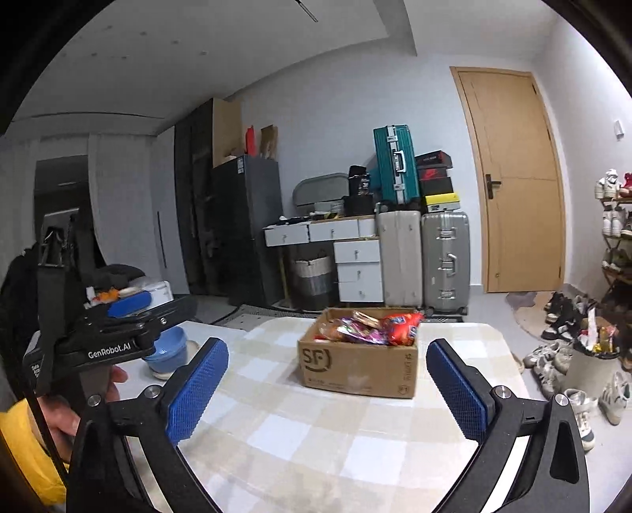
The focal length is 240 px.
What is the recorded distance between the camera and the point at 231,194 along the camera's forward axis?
6.963 ft

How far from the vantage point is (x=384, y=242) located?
5.640 ft

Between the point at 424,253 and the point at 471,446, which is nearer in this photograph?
the point at 471,446

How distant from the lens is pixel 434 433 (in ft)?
0.86

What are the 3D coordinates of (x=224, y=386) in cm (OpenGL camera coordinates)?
(-21.2, -23.3, -43.0)

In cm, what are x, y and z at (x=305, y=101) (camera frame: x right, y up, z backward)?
(-22.9, 184.4, -211.2)

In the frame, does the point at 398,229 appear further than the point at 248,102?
No

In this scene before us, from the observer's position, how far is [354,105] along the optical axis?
77.28 inches

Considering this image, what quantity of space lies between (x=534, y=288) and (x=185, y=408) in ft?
8.69

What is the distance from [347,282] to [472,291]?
3.880 ft

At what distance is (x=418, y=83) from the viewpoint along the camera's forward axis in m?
1.67

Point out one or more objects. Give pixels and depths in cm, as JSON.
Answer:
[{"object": "floor", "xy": [513, 337], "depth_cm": 111.6}]

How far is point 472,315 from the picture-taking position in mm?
1540

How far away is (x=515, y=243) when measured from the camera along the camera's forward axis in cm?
172.7

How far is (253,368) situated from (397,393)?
0.32 m

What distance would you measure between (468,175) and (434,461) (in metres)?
2.21

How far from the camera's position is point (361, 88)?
1.88 meters

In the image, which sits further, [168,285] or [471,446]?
[168,285]
